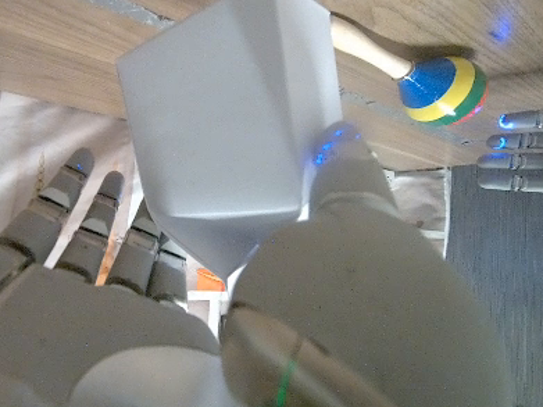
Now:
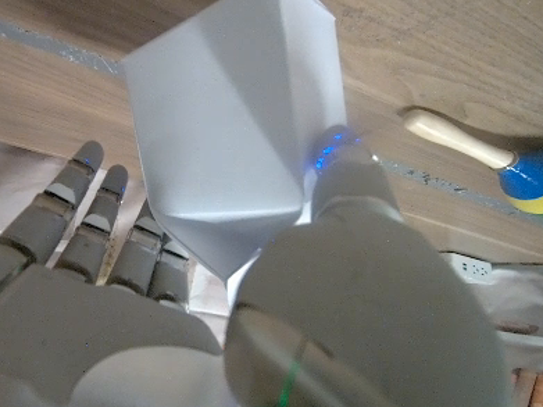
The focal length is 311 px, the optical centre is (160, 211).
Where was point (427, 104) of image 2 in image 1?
[339, 9]
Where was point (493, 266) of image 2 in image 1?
[396, 174]
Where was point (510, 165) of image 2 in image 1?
[407, 75]
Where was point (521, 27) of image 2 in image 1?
out of view
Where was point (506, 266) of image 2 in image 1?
[406, 173]
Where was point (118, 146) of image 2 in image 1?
[29, 65]
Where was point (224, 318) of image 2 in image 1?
hidden
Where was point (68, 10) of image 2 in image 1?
out of view
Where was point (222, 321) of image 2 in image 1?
hidden
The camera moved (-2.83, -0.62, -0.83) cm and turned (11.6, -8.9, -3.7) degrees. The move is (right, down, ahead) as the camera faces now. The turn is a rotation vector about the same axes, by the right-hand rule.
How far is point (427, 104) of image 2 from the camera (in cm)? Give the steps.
Match in image 1: (339, 9)
Lens distortion: small, but non-square pixels can throw off triangulation
Estimated depth ~ 24.1 cm
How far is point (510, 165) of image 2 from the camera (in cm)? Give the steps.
Match in image 1: (407, 75)
Lens distortion: small, but non-square pixels can throw off triangulation
Estimated depth ~ 25.5 cm
